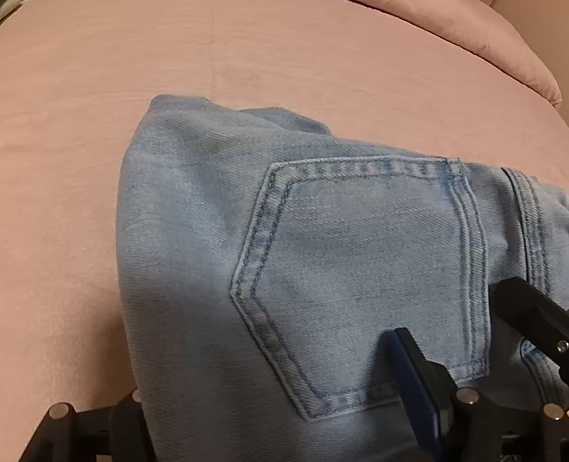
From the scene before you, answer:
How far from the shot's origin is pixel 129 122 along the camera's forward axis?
16.2cm

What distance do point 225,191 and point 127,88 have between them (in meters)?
0.132

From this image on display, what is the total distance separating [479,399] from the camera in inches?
2.54

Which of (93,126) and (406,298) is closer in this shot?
(406,298)

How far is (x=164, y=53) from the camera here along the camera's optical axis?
19.4cm

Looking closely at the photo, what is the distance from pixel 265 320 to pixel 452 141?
8.55 inches

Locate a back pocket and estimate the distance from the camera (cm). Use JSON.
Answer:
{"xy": [361, 272], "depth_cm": 10.7}

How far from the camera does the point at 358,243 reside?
10.8 centimetres

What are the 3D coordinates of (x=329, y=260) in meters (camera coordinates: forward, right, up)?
(0.106, 0.015, -0.010)

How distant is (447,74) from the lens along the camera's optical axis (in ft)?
0.946

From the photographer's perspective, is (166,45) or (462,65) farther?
(462,65)

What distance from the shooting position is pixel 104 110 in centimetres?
16.2

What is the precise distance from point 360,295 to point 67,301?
0.124 meters

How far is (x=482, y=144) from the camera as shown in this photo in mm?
239

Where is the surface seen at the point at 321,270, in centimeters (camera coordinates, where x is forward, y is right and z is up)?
(10.4, 1.3, -1.3)

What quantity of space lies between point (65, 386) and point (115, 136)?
0.132 m

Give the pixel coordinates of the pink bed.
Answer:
(29, 228)

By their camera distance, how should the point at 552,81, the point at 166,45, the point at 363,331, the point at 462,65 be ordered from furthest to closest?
the point at 552,81
the point at 462,65
the point at 166,45
the point at 363,331

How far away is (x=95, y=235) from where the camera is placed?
0.130 metres
